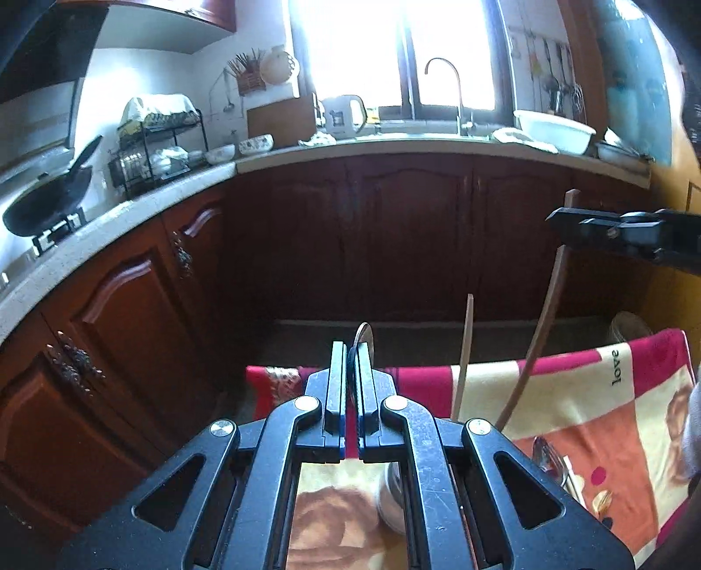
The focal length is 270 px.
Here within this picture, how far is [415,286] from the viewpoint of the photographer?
1016 millimetres

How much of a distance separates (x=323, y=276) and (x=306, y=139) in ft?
2.397

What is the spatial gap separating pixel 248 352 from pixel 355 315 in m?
0.470

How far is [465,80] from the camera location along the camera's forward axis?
1.001m

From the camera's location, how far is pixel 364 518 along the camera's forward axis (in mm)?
212

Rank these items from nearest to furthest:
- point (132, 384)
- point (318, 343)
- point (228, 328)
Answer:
point (132, 384) < point (228, 328) < point (318, 343)

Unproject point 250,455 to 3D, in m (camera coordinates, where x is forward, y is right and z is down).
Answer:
(0.064, -0.028, 0.049)

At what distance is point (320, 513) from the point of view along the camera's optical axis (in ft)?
0.729

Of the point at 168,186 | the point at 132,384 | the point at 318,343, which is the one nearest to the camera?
the point at 132,384

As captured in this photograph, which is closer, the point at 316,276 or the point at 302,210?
the point at 302,210

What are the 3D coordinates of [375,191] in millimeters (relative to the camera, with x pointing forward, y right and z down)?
(839, 92, -309)

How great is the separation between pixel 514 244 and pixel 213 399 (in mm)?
1162

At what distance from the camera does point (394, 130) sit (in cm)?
117.5

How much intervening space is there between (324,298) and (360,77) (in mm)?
1183

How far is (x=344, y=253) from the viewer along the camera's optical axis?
38.74 inches

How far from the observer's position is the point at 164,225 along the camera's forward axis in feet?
1.854

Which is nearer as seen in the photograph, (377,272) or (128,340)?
(128,340)

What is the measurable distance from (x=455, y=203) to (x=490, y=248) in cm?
21.3

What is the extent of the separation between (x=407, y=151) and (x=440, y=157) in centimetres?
10.7

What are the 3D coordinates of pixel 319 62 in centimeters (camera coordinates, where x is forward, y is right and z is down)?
(110.4, -15.0, -123.5)

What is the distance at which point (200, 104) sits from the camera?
45.99 inches

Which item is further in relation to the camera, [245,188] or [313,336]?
[313,336]

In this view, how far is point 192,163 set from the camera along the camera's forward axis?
3.353ft
